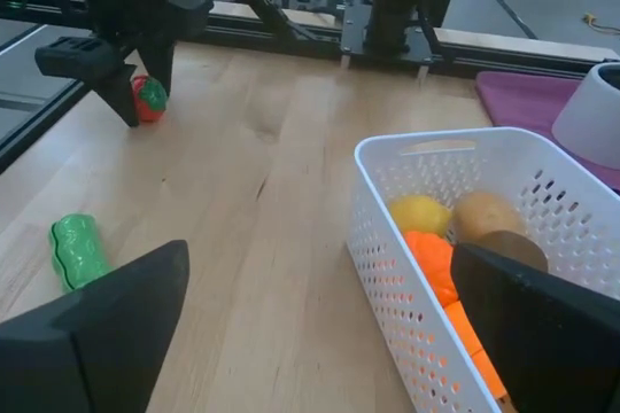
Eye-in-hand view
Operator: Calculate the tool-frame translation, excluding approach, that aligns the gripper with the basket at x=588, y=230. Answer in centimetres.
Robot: Right by 18.9 cm; down by 4.4 cm.
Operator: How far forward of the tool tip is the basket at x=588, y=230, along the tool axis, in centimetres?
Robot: 12.3 cm.
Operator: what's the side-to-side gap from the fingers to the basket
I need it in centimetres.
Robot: Right by 18.9 cm.
